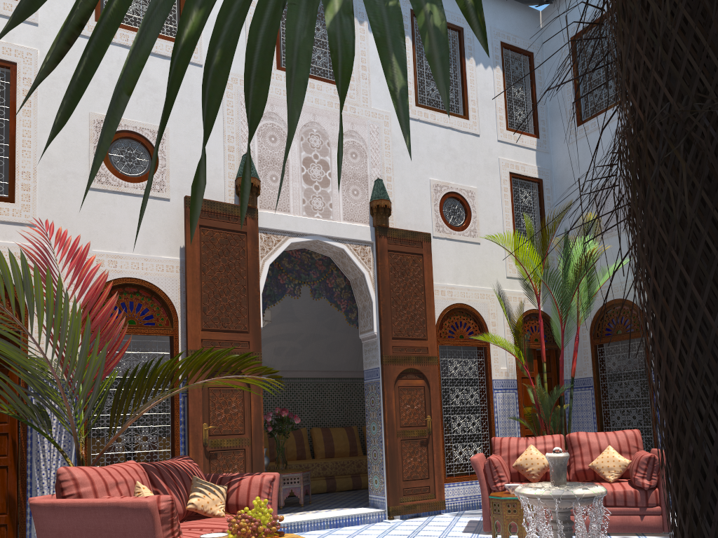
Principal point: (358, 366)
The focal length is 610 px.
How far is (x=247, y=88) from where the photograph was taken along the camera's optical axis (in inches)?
56.6

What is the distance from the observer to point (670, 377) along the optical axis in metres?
0.48

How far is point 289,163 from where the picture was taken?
504 centimetres

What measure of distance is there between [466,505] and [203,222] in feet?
10.8

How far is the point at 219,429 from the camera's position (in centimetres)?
445

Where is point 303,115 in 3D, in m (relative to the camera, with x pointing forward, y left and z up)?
(5.15, 0.46, 2.10)

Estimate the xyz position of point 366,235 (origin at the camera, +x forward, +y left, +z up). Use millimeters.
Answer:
(5315, -64, 1128)

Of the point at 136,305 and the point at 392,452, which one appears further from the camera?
the point at 392,452

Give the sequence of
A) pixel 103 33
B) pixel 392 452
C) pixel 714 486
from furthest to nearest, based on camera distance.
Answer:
pixel 392 452
pixel 103 33
pixel 714 486

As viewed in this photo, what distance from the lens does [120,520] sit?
2.53 m

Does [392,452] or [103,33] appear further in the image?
[392,452]

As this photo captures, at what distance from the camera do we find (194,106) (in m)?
4.70

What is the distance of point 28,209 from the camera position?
4.05 m

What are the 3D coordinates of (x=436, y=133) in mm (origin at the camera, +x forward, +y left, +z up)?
(5848, -738, 2216)

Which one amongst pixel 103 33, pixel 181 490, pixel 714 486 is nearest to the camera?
pixel 714 486

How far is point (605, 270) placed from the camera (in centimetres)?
549

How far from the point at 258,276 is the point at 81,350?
74.4 inches

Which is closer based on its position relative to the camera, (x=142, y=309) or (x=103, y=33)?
(x=103, y=33)

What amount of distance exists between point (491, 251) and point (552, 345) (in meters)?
1.17

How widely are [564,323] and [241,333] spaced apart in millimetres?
2620

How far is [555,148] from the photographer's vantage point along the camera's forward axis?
6.56m

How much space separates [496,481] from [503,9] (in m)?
5.08

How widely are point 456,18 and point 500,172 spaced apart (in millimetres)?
1584
